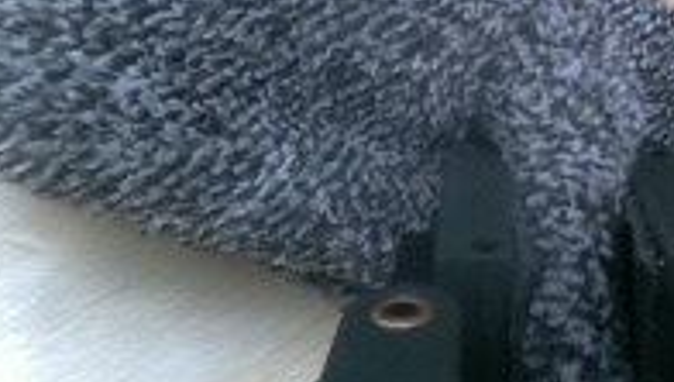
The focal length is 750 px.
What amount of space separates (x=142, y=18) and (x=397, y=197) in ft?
0.110

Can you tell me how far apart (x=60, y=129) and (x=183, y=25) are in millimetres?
16

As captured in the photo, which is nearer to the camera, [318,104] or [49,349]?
[318,104]

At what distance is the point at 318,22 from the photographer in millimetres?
83

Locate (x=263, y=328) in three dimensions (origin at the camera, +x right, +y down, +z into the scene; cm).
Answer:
(-1.1, 2.1, 12.0)

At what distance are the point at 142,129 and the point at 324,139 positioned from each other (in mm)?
19

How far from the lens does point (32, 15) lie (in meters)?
0.082

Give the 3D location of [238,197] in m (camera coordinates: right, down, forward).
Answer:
(-0.010, 0.001, 0.087)

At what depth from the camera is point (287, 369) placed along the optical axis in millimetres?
118

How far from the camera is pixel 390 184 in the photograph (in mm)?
89

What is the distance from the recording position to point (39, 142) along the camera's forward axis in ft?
0.274

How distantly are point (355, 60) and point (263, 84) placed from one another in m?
0.010

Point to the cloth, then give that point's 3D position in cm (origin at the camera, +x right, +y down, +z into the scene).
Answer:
[324, 60], at (-0.1, -1.5, 8.5)

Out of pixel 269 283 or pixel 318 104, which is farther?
pixel 269 283

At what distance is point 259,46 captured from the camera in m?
0.083

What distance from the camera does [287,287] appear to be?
0.116 m

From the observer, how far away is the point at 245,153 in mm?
86
